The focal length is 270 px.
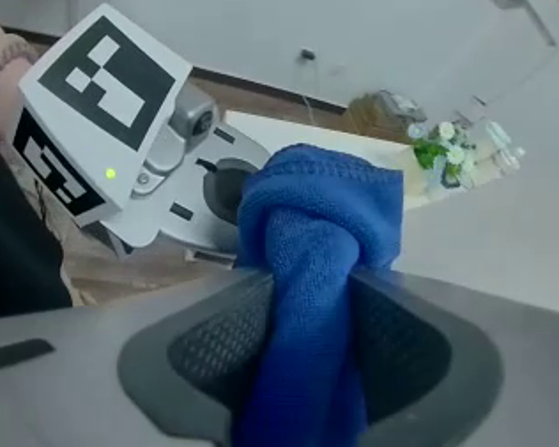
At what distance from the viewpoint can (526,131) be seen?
159.2 centimetres

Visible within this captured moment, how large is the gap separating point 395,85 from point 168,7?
5.225ft

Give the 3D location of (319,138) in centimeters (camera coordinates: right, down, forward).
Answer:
(8.3, -17.6, 53.8)

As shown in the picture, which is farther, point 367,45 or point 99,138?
point 367,45

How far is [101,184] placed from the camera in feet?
0.32

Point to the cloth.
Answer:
(308, 230)

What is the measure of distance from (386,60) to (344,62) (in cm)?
31.2

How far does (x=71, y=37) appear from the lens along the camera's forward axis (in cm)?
8.1

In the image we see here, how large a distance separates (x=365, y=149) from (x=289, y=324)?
566 millimetres

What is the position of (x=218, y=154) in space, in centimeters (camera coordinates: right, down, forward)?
(-4.1, -4.3, 17.0)

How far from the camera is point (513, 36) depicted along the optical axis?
1182mm

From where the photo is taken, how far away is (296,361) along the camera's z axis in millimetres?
96

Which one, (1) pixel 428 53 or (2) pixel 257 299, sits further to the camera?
(1) pixel 428 53

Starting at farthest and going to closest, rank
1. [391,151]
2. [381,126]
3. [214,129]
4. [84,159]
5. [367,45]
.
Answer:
[381,126] → [367,45] → [391,151] → [214,129] → [84,159]

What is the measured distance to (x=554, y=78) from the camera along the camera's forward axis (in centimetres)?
126.5

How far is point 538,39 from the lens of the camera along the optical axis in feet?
3.80

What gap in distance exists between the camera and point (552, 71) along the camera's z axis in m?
1.26

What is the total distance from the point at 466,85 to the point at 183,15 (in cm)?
219.0
